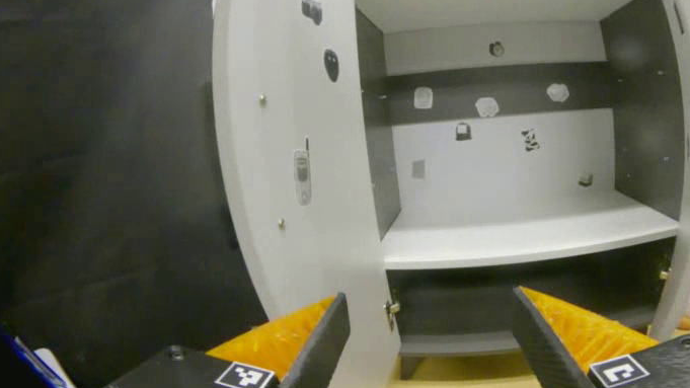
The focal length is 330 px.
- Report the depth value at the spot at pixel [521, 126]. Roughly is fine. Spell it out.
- Fifty-seven centimetres
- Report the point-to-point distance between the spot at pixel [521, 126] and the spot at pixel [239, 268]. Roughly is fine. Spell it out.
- One hundred centimetres
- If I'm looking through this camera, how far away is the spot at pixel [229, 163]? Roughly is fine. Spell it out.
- Nineteen centimetres
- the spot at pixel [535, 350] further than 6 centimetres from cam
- Yes
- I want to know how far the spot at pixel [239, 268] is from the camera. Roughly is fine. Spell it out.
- One hundred eight centimetres
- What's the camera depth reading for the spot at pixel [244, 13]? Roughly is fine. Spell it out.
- Seventeen centimetres
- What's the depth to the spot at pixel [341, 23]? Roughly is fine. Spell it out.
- Thirty-four centimetres
